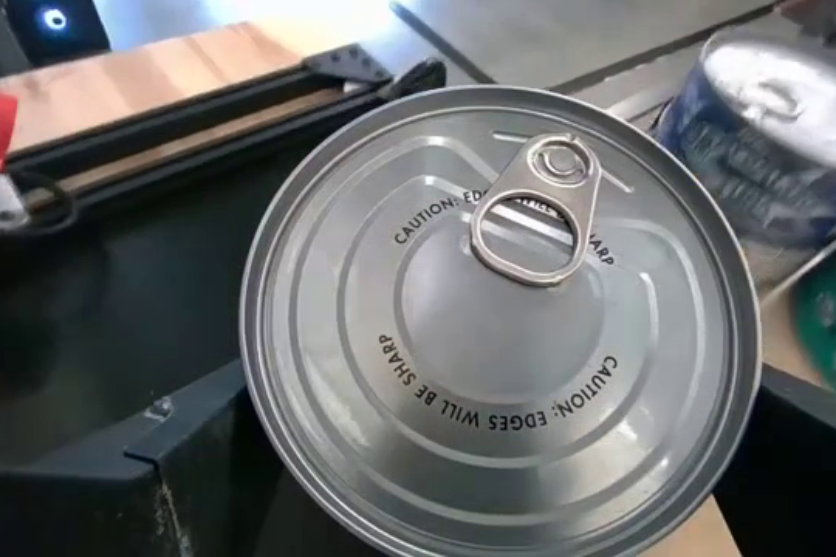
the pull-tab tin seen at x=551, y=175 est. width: 1.9 cm
